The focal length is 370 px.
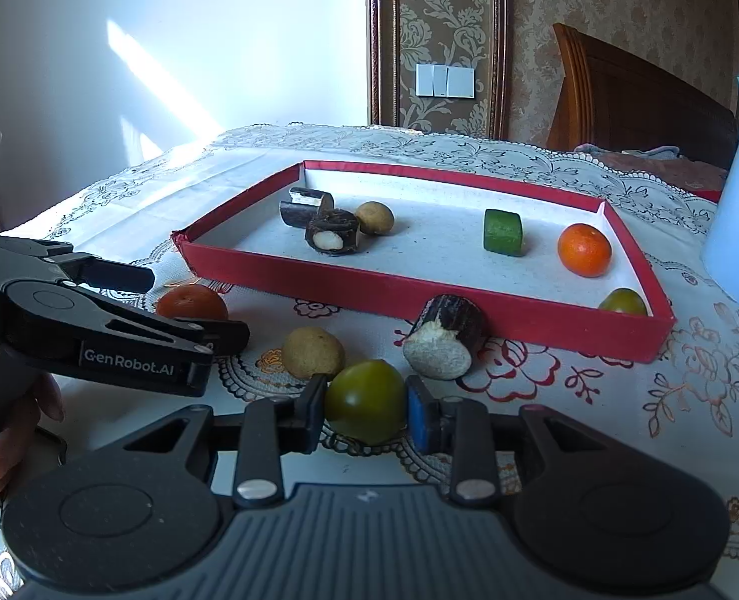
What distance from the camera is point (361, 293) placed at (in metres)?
0.210

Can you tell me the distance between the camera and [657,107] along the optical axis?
102.3 centimetres

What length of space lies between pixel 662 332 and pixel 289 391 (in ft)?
0.672

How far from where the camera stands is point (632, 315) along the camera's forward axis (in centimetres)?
16.2

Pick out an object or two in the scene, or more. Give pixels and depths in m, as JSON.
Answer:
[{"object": "dark cut cylinder", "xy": [448, 343], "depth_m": 0.163}, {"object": "green round fruit", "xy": [366, 393], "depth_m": 0.123}, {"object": "tray wall", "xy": [328, 281], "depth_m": 0.211}, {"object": "tan round fruit", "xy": [314, 353], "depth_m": 0.169}]

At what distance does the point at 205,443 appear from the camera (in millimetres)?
76

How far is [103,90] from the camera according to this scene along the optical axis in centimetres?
68.1

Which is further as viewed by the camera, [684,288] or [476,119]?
[476,119]

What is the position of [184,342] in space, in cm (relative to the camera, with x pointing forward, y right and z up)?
(12.8, -7.0, -1.6)

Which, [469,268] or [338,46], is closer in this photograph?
[469,268]

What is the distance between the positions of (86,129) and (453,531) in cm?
115.0

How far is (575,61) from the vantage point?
867 millimetres

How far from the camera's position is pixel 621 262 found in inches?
9.69

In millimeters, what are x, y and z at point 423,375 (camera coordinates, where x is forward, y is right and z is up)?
(183, 27, -38)

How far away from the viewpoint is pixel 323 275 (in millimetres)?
208

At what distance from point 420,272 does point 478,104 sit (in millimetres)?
906

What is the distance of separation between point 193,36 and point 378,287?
93.4 cm

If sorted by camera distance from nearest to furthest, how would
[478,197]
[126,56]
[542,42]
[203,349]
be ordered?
[203,349] < [478,197] < [126,56] < [542,42]
